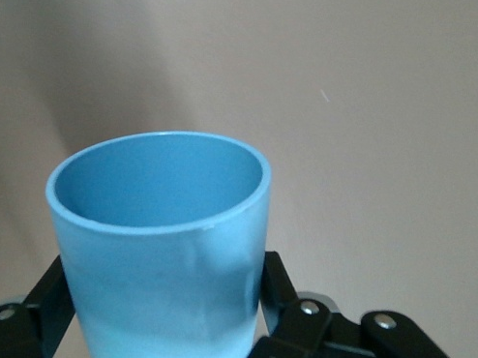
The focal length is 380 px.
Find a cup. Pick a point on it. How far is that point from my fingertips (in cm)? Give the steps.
Where the fingertips would meet: pixel (169, 265), depth ~ 16.4 cm
Cup: pixel (160, 212), depth ~ 18.4 cm
Forward = object depth - fingertip depth = 18.4 - 16.4 = 2.0 cm
Right of the fingertips ~ -0.6 cm
Down from the fingertips ~ -1.9 cm
Straight-line distance = sqrt(forward**2 + right**2 + down**2) = sqrt(2.0**2 + (-0.6)**2 + (-1.9)**2) = 2.8 cm
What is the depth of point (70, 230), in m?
0.115
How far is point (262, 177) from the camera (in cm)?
13.7
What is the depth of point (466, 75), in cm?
29.7
